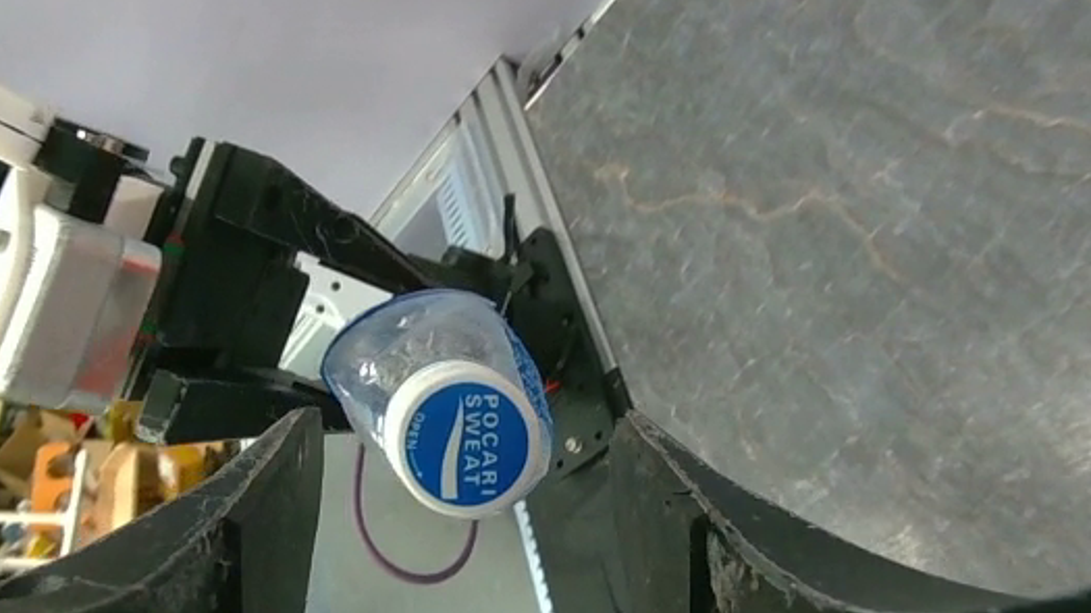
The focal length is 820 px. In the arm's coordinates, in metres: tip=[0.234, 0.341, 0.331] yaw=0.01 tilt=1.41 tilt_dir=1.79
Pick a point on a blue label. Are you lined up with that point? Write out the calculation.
Blue label: pixel (468, 445)
Where the gripper would land if it went straight down: (531, 440)
Error right in the image ≈ -0.009 m
Error up in the image ≈ 0.000 m
Image right, in the arm's axes = (cos(yaw), sin(yaw)) = (cos(0.01), sin(0.01)) = (1.000, 0.010)
Image up, in the arm's axes = (-sin(yaw), cos(yaw)) = (-0.010, 1.000)
Move = error right · image right + error up · image up = -0.009 · (1.000, 0.010) + 0.000 · (-0.010, 1.000) = (-0.009, 0.000) m
Target = tip + move = (0.234, 0.341) + (-0.009, 0.000) = (0.225, 0.341) m
Distance to move = √((-0.009)² + 0.000²) = 0.009 m
Lined up (within 0.02 m)? 0.009 < 0.02, so yes
